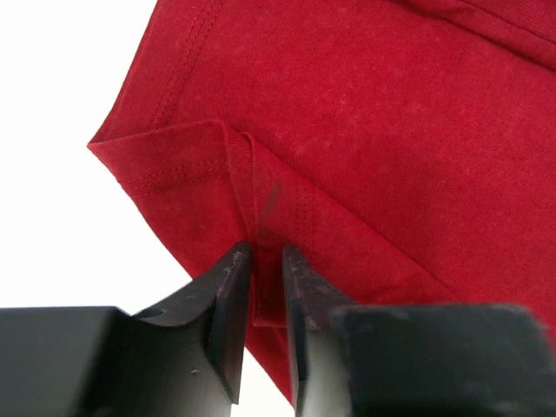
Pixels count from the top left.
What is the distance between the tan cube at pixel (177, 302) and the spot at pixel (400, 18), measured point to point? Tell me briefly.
I can't tell, because I don't see any tan cube.
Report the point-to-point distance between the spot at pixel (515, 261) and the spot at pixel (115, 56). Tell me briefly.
Estimated: 19.8 centimeters.
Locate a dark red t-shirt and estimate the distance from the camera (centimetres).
(373, 130), 14.2 centimeters
